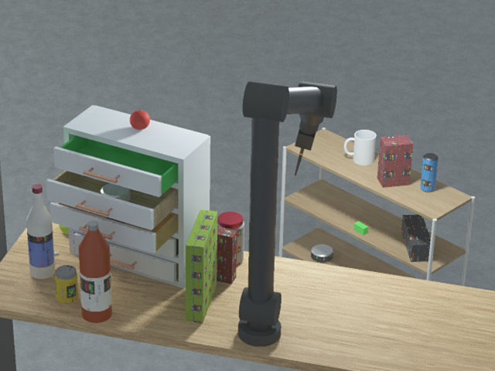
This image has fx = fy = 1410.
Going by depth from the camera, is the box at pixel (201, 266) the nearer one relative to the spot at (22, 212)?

Yes

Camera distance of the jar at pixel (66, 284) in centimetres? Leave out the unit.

409

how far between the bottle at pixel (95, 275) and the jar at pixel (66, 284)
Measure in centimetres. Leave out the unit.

16

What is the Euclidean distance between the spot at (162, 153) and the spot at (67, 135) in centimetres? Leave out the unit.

32

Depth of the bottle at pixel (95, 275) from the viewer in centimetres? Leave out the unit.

397

